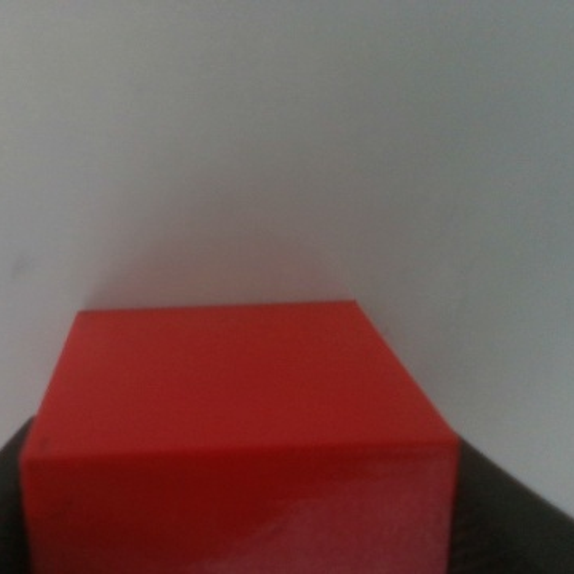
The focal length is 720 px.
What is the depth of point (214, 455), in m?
0.085
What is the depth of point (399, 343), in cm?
13.9
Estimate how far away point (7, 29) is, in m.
0.118
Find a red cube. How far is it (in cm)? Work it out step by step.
Location: (239, 448)
Edges: (29, 437), (456, 437)
Size in pixels = 456 - 29 = 427 px
Actual size ≈ 5.3 cm
Distance = focal length × actual size / size in pixels = 720 × 5.3 / 427 = 8.9 cm
